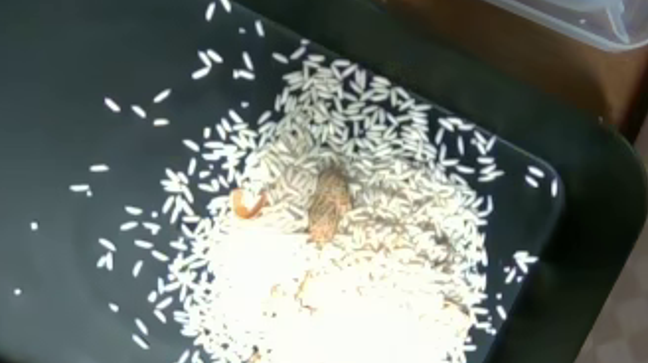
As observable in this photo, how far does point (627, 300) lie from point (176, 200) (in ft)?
0.577

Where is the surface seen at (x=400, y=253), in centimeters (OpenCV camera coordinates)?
(2.8, 2.7, 24.0)

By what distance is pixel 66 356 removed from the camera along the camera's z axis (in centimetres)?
23.2

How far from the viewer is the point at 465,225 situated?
9.58 inches

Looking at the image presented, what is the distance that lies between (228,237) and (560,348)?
0.124 m

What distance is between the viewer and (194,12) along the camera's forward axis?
0.239 metres

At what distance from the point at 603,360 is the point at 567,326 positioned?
0.125 feet

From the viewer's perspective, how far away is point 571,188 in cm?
24.5

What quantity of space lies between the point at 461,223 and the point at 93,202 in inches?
5.39

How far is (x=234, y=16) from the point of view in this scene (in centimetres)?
24.0

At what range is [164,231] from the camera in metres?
0.235

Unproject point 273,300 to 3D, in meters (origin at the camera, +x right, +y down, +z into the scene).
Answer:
(-0.019, 0.045, 0.236)

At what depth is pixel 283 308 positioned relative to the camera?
9.31 inches

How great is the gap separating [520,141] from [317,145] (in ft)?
0.248

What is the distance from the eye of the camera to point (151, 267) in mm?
234

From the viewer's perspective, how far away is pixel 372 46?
0.233 metres

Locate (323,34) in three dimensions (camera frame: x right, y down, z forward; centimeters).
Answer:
(-0.1, -5.3, 23.8)

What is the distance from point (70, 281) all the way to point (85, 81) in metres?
0.074
